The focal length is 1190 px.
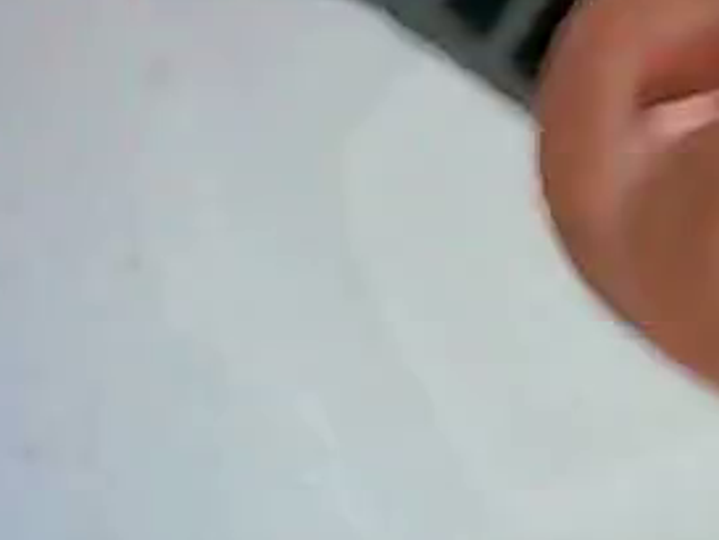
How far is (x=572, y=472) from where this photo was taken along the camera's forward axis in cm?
27.1

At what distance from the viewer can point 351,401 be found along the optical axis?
265 mm

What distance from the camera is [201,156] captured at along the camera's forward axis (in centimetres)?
26.6

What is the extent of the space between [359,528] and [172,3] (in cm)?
12.0

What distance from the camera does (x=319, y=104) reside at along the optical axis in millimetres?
271

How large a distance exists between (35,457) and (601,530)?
126mm

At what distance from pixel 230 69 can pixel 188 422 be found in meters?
0.08

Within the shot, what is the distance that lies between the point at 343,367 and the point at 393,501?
0.105 feet

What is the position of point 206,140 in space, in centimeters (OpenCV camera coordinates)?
(-3.3, -2.8, 26.7)

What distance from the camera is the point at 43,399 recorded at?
250 mm

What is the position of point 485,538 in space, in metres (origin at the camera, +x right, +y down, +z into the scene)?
(0.029, 0.061, 0.267)

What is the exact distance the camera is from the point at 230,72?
10.60 inches

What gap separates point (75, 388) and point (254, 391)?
3.7 centimetres

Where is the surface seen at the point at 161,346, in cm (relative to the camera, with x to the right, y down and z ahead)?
(-4.2, 1.6, 25.7)

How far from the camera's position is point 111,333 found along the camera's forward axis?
25.6 centimetres

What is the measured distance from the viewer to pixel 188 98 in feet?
0.88

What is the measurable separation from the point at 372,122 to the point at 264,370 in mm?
60

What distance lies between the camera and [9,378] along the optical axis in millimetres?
249
